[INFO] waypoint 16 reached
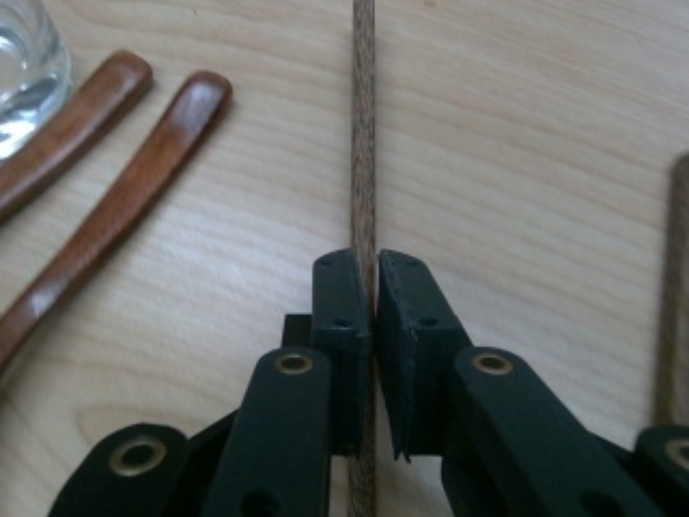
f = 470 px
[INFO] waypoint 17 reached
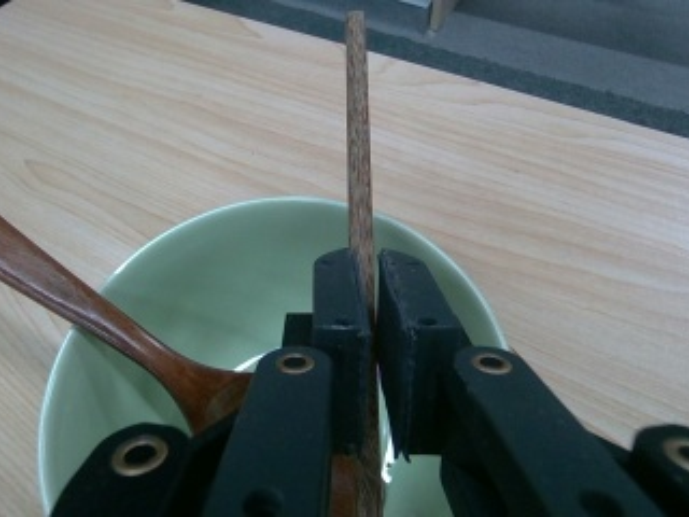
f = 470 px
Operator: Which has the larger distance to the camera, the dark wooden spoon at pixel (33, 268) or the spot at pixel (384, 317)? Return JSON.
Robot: {"answer": "dark wooden spoon at pixel (33, 268)"}
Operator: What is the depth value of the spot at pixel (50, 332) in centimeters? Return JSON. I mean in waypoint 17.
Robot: {"answer_cm": 20.2}
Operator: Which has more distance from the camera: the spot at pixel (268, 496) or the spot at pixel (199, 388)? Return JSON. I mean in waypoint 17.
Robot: {"answer": "spot at pixel (199, 388)"}
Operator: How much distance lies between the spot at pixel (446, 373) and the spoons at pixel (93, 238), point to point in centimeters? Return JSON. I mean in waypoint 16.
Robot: {"answer_cm": 9.5}
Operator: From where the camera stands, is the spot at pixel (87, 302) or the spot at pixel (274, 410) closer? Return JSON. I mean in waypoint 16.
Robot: {"answer": "spot at pixel (274, 410)"}
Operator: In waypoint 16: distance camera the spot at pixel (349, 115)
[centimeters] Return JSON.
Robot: {"answer_cm": 14.3}
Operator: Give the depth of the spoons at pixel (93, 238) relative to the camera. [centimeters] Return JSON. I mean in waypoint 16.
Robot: {"answer_cm": 11.8}
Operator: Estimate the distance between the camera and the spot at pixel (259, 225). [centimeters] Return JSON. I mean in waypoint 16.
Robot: {"answer_cm": 12.8}
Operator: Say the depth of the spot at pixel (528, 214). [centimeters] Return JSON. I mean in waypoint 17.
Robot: {"answer_cm": 23.7}
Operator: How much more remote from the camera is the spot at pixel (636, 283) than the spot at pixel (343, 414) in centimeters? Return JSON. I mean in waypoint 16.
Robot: {"answer_cm": 4.6}
